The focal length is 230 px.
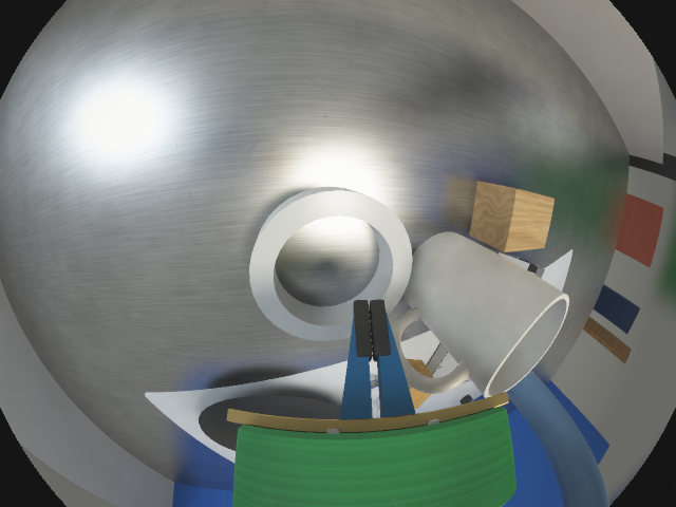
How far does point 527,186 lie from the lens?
18.1 cm

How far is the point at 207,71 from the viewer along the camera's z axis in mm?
96

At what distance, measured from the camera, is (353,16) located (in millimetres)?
98

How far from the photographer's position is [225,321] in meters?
0.162

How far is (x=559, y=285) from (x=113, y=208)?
60.2cm

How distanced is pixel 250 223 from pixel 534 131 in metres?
0.291

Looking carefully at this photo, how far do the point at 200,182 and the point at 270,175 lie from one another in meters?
0.046

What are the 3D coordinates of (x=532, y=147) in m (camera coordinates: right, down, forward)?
(0.208, -0.113, 0.165)

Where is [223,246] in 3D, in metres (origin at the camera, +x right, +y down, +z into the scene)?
(-0.076, -0.005, 0.141)

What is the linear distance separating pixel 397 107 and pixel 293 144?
7.5 cm

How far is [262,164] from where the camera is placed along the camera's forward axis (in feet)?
0.421

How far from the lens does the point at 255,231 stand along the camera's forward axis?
0.143 metres

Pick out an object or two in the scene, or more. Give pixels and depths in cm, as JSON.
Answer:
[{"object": "mug", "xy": [479, 314], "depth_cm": 10.4}, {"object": "block", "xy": [510, 218], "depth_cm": 13.5}]

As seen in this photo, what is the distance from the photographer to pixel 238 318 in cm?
16.3

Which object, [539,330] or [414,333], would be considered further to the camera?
[414,333]

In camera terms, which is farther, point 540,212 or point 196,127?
point 540,212

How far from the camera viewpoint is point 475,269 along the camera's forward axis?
122mm
